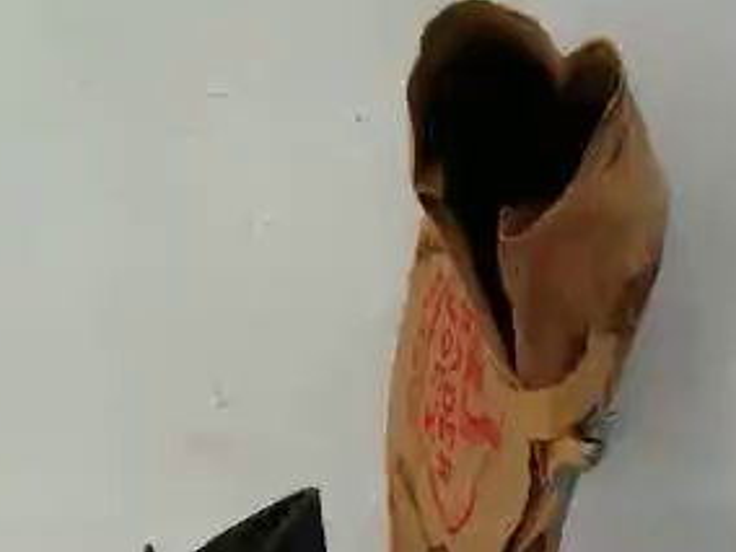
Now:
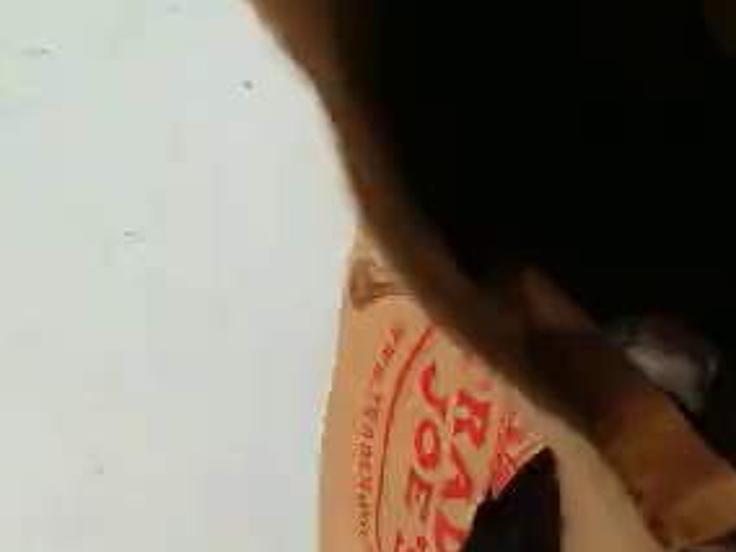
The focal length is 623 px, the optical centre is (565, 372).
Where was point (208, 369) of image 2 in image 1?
[319, 314]
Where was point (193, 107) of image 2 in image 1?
[328, 131]
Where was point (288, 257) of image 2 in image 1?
[383, 233]
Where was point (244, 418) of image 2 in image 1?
[341, 352]
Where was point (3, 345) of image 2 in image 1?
[174, 296]
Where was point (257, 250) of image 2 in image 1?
[362, 227]
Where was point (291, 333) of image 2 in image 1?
[380, 288]
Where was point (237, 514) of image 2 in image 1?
[327, 430]
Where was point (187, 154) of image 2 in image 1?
[322, 161]
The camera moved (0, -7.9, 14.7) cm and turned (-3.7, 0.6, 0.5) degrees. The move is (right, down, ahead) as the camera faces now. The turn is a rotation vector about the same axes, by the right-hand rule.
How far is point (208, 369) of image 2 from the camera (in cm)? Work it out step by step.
Same point in image 1: (319, 314)
Lens distortion: small
Without the rotation = (319, 314) rotated by (3.7, -0.6, -0.5) degrees = (309, 275)
Shift in x = 309 - 208 = 101 px
Pixels from centre = 309 - 565 = -256 px
Depth = (focal length × move right - pixels from centre × move ahead) / shift = (623 × 0 - (-256) × 14.7) / 101 = (0 - (-3763.2)) / 101 = 3763.2 / 101 = 37.3 cm
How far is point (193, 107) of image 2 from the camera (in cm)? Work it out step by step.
Same point in image 1: (328, 131)
Lens distortion: small
Without the rotation = (328, 131) rotated by (3.7, -0.6, -0.5) degrees = (311, 85)
Shift in x = 311 - 193 = 118 px
Pixels from centre = 311 - 565 = -254 px
Depth = (focal length × move right - pixels from centre × move ahead) / shift = (623 × 0 - (-254) × 14.7) / 118 = (0 - (-3733.8)) / 118 = 3733.8 / 118 = 31.6 cm
